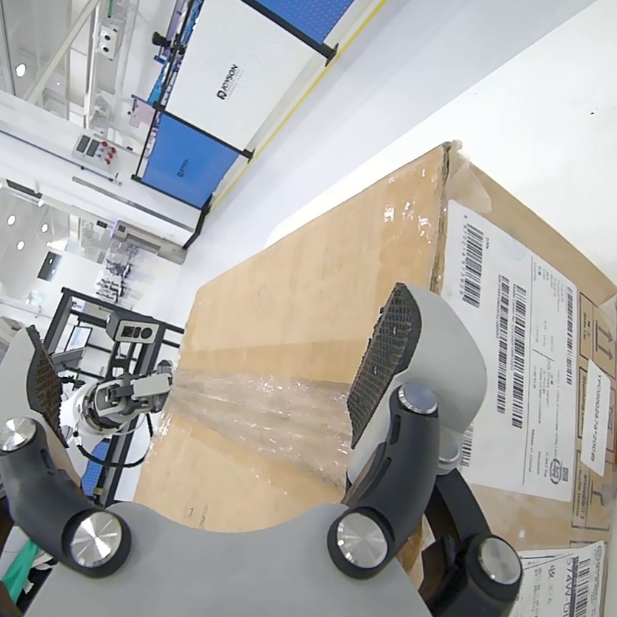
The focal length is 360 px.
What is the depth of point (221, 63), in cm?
308.1
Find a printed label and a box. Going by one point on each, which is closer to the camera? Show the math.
Printed label: at (512, 301), depth ≈ 14.2 cm
Box: at (249, 446), depth ≈ 20.4 cm
Depths: 14.2 < 20.4
Answer: printed label
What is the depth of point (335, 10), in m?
2.493
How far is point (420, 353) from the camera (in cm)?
7.4
